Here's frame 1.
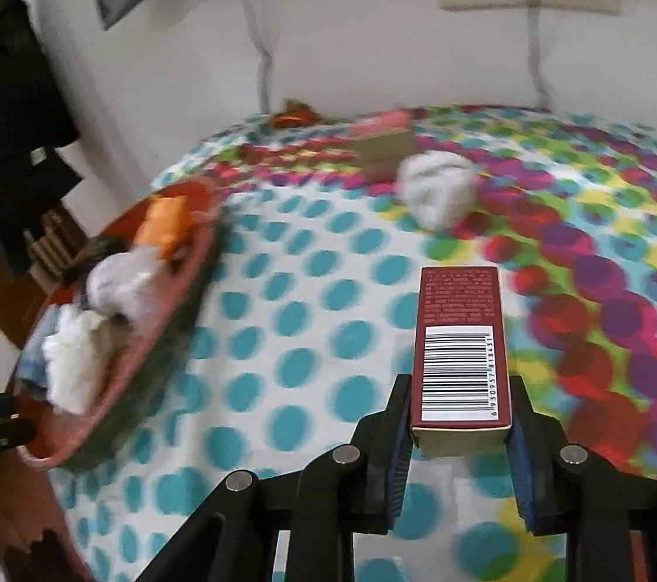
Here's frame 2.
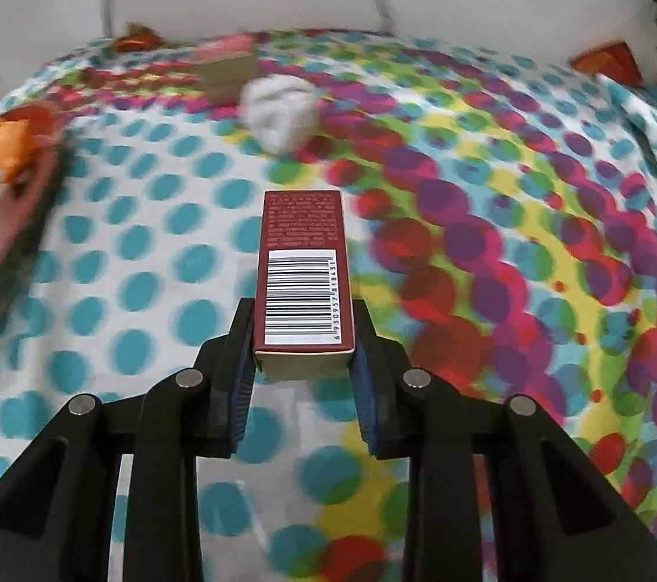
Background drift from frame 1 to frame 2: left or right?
left
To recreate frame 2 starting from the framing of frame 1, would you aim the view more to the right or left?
right
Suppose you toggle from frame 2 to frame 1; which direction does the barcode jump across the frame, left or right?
right
